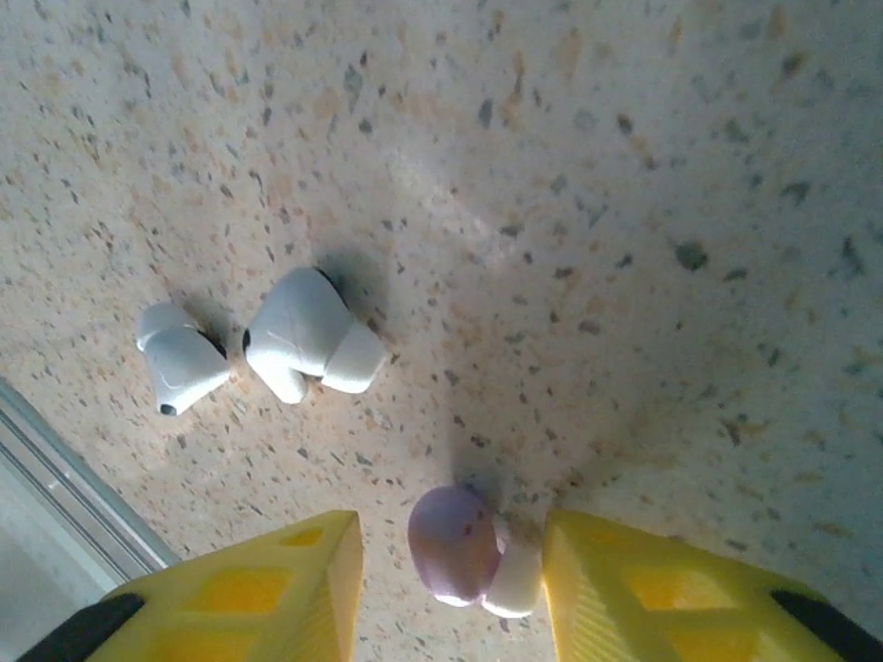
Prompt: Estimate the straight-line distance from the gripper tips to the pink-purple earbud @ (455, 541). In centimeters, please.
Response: 0.3 centimeters.

